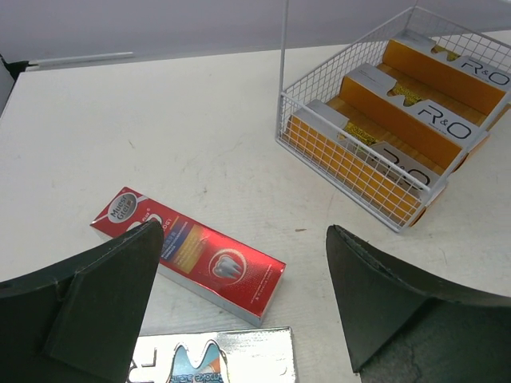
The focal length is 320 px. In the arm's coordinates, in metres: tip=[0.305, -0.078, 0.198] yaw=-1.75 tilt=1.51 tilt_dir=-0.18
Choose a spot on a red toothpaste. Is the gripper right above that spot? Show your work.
Red toothpaste: at (231, 274)
Spot straight below the gripper: (248, 313)
Offset right in the picture ≈ -0.015 m
Offset up in the picture ≈ 0.034 m
Picture right, in the arm's axes = (cos(yaw), sin(yaw)) = (cos(-1.75), sin(-1.75)) = (-0.178, -0.984)
Picture up, in the arm's axes = (-sin(yaw), cos(yaw)) = (0.984, -0.178)
Move = offset right · picture right + offset up · picture up = -0.015 · (-0.178, -0.984) + 0.034 · (0.984, -0.178) = (0.036, 0.009) m
Target = tip + move = (0.305, -0.078) + (0.036, 0.009) = (0.341, -0.069) m
Length of the move = √(0.036² + 0.009²) = 0.037 m
Lined up (within 0.02 m)? 0.037 ≥ 0.02, so no
